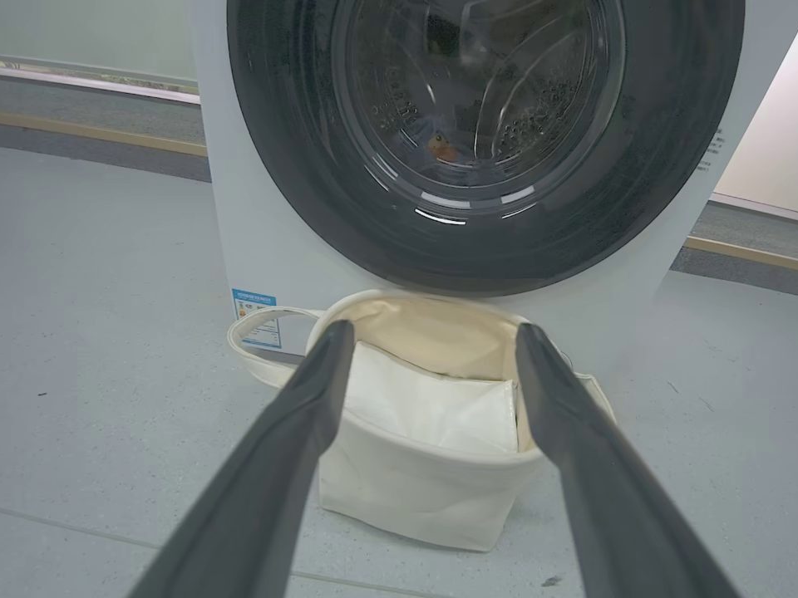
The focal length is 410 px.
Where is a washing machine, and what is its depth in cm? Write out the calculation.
Pixel: (392, 177)
Edges: (214, 189), (712, 189)
Span in pixels = 712 − 214 = 498 px
Actual span ≈ 59.8 cm
Distance = focal length × actual span ÷ span in pixels = 410 × 59.8 ÷ 498 = 49.2 cm
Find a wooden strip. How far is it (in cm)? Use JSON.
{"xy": [111, 134], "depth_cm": 121.7}
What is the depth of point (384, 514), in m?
0.47
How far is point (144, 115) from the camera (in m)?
1.27
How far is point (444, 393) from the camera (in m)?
0.62
